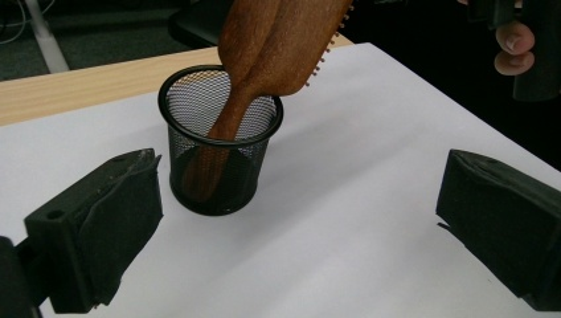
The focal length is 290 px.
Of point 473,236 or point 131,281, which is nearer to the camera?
point 473,236

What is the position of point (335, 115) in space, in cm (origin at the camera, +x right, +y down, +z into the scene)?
(7.5, -5.9, 39.2)

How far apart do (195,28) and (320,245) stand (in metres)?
0.842

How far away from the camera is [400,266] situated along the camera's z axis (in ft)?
0.874

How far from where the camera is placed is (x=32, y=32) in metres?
1.339

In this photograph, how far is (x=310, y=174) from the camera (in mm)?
315

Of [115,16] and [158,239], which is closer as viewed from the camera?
[158,239]

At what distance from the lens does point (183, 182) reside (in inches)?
9.19

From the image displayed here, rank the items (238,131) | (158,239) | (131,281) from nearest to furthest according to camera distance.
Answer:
(131,281) → (158,239) → (238,131)

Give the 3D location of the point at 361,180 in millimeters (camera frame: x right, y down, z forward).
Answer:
(92, 24, 326)

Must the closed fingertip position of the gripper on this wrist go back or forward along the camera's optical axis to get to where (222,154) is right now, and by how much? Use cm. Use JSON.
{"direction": "forward", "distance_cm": 8.4}

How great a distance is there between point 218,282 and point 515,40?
0.932 feet

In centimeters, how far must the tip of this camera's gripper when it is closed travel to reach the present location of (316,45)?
12.9

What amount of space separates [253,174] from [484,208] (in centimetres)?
17.8

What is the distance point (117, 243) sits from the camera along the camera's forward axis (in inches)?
2.71

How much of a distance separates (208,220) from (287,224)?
0.237ft

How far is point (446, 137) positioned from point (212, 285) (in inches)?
15.12

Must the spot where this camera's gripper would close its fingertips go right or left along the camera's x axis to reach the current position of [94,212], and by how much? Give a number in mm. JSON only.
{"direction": "left", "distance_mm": 50}

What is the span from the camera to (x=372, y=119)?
408 mm

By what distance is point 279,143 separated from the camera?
334 millimetres

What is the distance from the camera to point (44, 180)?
24.0cm

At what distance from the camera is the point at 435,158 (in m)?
0.384

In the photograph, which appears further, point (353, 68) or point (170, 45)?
point (170, 45)

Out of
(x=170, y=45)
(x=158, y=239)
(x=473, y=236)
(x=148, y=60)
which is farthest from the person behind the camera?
(x=170, y=45)

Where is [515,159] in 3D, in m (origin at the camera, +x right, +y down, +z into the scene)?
(0.351, 0.001, 0.426)

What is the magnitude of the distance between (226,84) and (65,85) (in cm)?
23.4

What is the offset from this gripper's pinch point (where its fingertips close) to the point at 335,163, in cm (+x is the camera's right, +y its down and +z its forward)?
(5.4, 0.3, 22.2)
